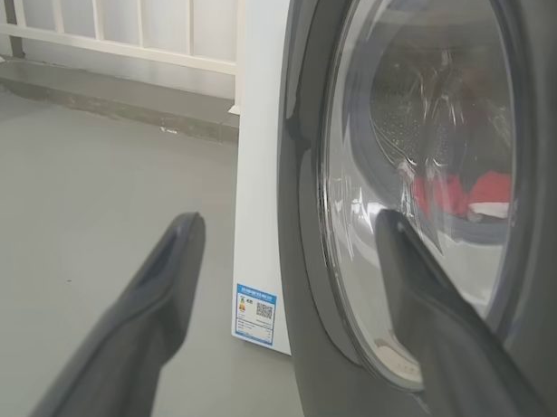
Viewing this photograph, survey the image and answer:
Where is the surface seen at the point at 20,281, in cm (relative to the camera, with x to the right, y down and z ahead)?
(-49.0, 14.0, 86.6)

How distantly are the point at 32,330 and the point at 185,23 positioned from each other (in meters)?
0.922

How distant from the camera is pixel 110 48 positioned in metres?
1.374

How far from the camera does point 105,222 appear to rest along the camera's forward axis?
1.043 meters

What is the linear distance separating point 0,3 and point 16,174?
0.679 m

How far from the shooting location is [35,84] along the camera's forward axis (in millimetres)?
1502

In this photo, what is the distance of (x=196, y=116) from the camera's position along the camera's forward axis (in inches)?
55.52

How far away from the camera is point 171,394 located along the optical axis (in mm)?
690

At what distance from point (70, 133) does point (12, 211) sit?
1.500 feet

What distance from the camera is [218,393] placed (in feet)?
2.298

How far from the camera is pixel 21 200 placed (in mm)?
1092

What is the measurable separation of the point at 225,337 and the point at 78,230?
459 millimetres

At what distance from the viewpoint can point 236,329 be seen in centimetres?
74.6

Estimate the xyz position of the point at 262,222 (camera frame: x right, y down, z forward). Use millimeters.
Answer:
(-21, 20, 620)

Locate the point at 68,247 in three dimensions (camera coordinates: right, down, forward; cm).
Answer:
(-44.4, 8.2, 96.0)

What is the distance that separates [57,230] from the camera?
1004 millimetres
